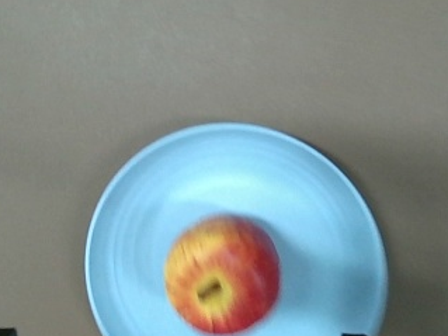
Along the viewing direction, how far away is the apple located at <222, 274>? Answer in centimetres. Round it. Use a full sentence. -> The distance from the camera to the apple located at <222, 274> is 33 cm.
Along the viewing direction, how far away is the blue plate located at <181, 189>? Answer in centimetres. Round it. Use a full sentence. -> The distance from the camera to the blue plate located at <181, 189> is 38 cm.
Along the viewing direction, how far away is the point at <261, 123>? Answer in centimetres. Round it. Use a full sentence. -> The distance from the camera to the point at <261, 123> is 37 cm.
